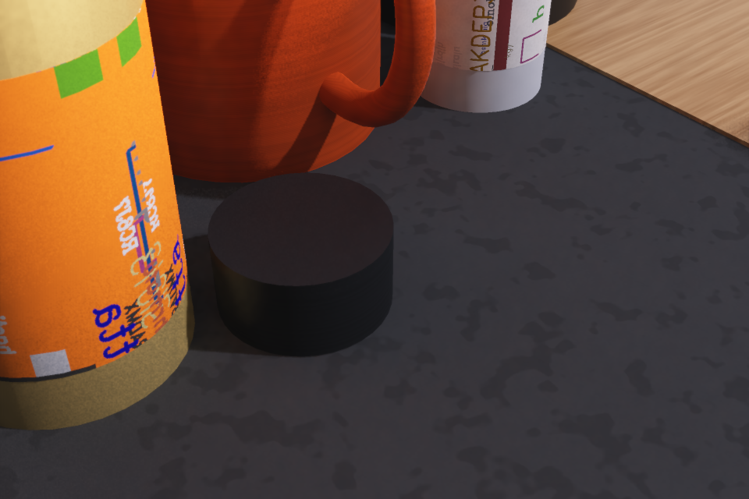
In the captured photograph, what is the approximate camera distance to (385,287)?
23.0 cm

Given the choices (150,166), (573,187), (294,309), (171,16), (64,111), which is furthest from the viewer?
(573,187)

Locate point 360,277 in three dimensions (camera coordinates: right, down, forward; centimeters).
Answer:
(-0.3, 0.6, 21.8)

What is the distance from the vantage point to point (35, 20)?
0.156 metres

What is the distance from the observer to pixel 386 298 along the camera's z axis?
23.3 centimetres

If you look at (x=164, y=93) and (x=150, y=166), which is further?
(x=164, y=93)

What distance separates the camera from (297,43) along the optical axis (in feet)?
0.851

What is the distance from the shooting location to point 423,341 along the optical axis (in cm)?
23.0

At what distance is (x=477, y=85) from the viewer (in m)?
0.306

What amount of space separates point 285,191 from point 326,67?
0.047 metres

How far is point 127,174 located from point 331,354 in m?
0.068

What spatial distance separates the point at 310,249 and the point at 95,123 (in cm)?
6.4

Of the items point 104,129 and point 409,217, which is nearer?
point 104,129

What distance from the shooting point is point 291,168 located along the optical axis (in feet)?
0.926

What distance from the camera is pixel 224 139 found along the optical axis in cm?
27.2

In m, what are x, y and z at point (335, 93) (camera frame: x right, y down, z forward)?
(-0.011, -0.043, 0.269)
